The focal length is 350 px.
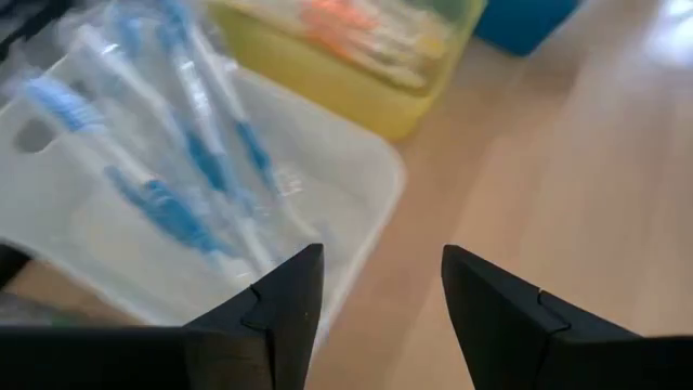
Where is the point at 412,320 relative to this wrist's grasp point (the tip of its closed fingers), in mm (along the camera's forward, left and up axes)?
(123, -31, -61)

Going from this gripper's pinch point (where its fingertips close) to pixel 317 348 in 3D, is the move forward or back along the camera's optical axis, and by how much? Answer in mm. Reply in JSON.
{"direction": "forward", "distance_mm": 91}

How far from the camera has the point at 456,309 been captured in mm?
94

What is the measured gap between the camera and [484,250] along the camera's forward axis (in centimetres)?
25.3

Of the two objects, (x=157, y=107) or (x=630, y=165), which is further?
(x=630, y=165)

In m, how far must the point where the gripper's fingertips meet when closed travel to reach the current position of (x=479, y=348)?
0.04

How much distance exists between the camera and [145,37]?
0.18 meters

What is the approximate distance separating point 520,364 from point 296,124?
16.9cm

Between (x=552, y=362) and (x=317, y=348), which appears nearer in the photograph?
(x=552, y=362)

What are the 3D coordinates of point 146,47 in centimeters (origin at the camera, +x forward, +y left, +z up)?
(18.3, 10.7, 8.0)

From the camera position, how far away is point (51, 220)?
0.21m

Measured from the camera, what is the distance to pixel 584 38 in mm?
337

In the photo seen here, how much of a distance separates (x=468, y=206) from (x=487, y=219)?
17mm

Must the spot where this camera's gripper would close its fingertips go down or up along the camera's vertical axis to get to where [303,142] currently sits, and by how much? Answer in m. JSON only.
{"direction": "up", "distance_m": 0.053}

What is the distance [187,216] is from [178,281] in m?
0.07

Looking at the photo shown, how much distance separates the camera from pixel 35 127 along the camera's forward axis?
17.8 cm

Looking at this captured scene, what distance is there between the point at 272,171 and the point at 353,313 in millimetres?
106

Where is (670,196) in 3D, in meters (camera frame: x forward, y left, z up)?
(0.283, -0.262, 0.002)

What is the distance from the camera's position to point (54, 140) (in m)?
0.19

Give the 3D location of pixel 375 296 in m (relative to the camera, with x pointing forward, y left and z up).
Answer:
(0.236, -0.017, -0.066)

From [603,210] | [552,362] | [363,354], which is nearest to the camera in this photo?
[552,362]

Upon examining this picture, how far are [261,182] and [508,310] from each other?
0.16 metres

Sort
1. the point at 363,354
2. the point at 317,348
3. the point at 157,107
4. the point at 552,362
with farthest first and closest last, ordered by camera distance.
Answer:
1. the point at 363,354
2. the point at 317,348
3. the point at 157,107
4. the point at 552,362

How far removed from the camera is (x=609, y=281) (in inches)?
9.97

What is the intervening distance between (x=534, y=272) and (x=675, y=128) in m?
0.20

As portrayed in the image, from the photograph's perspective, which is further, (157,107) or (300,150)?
(300,150)

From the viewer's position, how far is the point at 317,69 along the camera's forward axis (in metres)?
0.24
